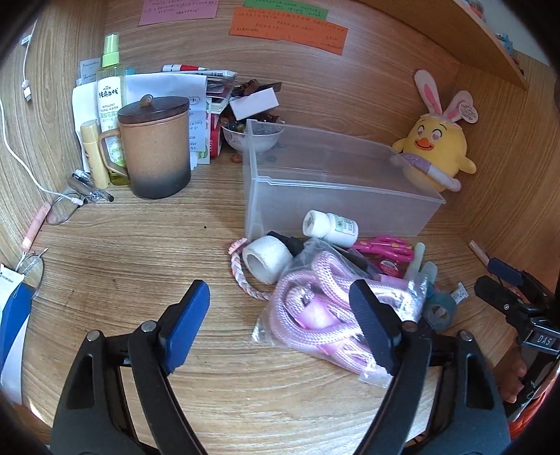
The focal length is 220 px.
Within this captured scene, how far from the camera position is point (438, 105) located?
1.067 ft

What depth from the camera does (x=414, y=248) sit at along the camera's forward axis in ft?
0.857

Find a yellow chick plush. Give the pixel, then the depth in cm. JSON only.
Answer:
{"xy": [438, 146], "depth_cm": 31.8}

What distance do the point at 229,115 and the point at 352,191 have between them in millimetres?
242

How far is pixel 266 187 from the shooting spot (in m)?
0.174

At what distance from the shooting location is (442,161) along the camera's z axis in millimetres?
318

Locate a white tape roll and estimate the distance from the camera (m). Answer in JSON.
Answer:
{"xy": [267, 258], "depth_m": 0.169}

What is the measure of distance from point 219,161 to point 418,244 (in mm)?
326

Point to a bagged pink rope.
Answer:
[326, 315]

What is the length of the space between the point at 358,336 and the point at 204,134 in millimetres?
312

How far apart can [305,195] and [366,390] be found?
0.178 m

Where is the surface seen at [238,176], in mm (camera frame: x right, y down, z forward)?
(-62, -73, 307)

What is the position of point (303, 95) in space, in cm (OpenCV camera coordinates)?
(4.4, -25.2, 35.8)

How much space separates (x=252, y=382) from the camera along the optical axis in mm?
125

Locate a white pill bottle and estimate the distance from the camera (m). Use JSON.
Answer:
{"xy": [331, 228], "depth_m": 0.197}

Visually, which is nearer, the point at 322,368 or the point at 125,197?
the point at 322,368

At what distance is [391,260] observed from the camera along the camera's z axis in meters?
0.220

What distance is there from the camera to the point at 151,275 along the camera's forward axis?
0.170 metres

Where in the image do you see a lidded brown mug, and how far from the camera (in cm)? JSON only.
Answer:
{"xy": [153, 146], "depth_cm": 19.2}

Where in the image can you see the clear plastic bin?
(336, 185)

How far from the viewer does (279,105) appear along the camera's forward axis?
0.368m

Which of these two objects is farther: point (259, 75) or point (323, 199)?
point (259, 75)

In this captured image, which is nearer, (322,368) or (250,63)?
(322,368)
